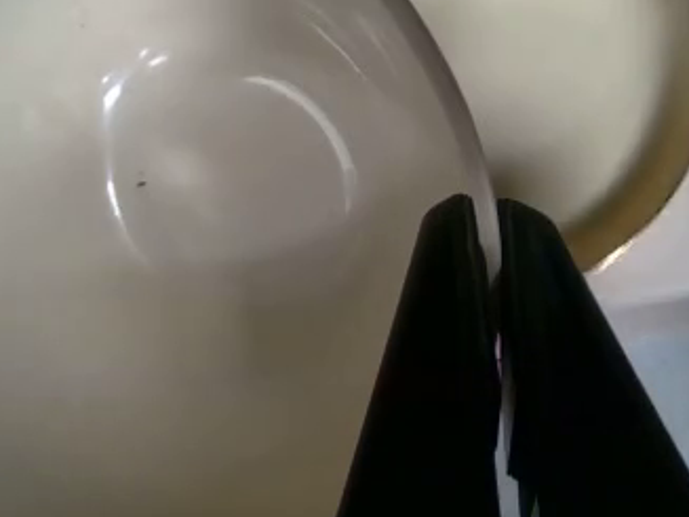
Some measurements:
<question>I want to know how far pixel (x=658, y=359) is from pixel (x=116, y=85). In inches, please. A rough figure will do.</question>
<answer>22 inches</answer>
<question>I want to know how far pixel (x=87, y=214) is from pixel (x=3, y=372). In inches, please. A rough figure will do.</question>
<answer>2 inches</answer>
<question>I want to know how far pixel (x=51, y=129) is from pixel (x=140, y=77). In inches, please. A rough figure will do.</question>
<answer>1 inch</answer>
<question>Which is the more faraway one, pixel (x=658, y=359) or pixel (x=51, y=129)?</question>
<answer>pixel (x=658, y=359)</answer>
